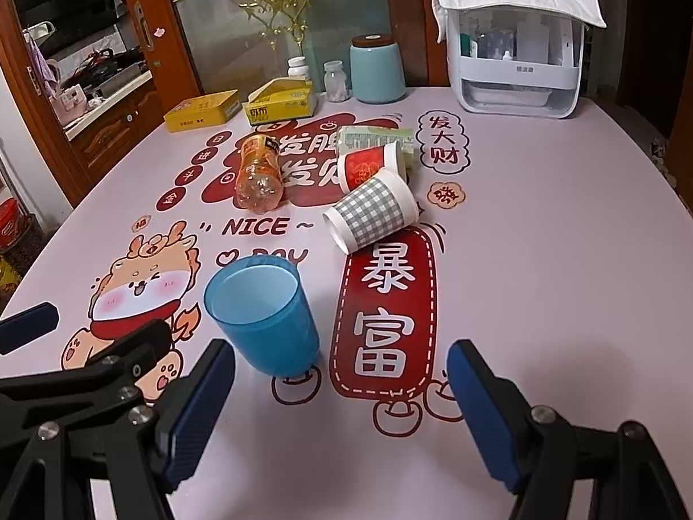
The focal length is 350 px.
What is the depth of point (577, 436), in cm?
6.5
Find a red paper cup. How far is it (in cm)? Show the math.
Location: (356, 168)
Opposite edges: (338, 175), (403, 159)
Apparent size = √((403 - 338)² + (175 - 159)²) = 67 px
Physical size ≈ 8.3 cm
Distance = focal length · physical size / apparent size = 350 · 8.3 / 67 = 43.4 cm
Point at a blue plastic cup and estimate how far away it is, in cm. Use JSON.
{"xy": [255, 299], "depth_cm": 23.6}
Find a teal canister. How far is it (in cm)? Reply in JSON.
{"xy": [375, 62], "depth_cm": 60.0}
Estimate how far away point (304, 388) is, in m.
0.281
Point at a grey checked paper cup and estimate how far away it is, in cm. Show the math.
Location: (382, 204)
Opposite edges: (357, 188), (384, 237)
Apparent size = √((384 - 357)² + (237 - 188)²) = 56 px
Physical size ≈ 5.9 cm
Distance = focal length · physical size / apparent size = 350 · 5.9 / 56 = 36.9 cm
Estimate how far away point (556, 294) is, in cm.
30.2
